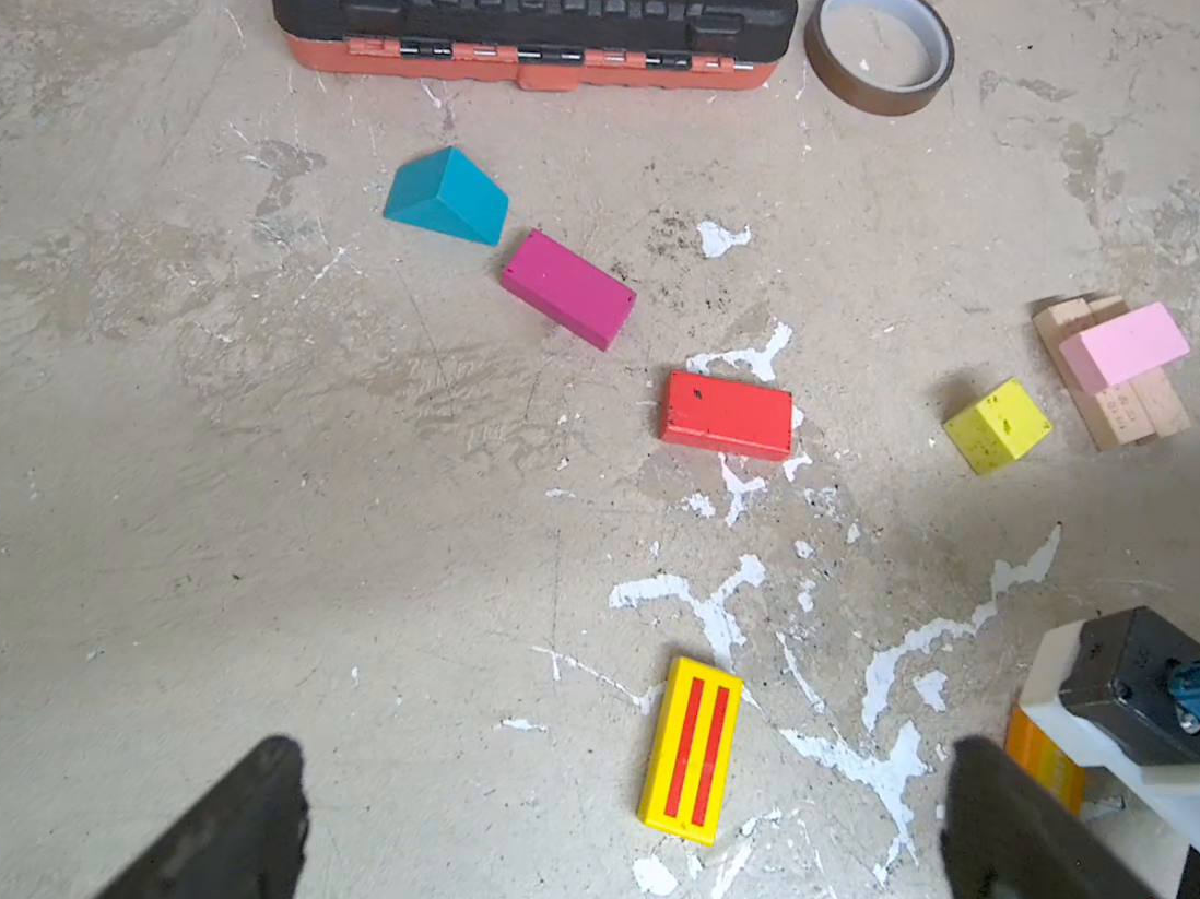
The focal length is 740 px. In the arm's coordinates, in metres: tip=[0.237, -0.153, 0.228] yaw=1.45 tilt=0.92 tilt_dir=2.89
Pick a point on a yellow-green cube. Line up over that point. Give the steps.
Yellow-green cube: at (998, 426)
Spot straight below the gripper: (523, 757)
Offset right in the image ≈ 0.213 m
Offset up in the image ≈ 0.130 m
Image right, in the arm's axes = (cos(yaw), sin(yaw)) = (cos(1.45), sin(1.45)) = (0.121, 0.993)
Image up, in the arm's axes = (-sin(yaw), cos(yaw)) = (-0.993, 0.121)
Move = offset right * image right + offset up * image up = 0.213 * (0.121, 0.993) + 0.130 * (-0.993, 0.121) = (-0.103, 0.227) m
Goal = tip + move = (0.237, -0.153) + (-0.103, 0.227) = (0.134, 0.074) m
Length of the move = sqrt((-0.103)^2 + 0.227^2) = 0.249 m
Lined up already (within 0.02 m)? 0.249 >= 0.02, so no
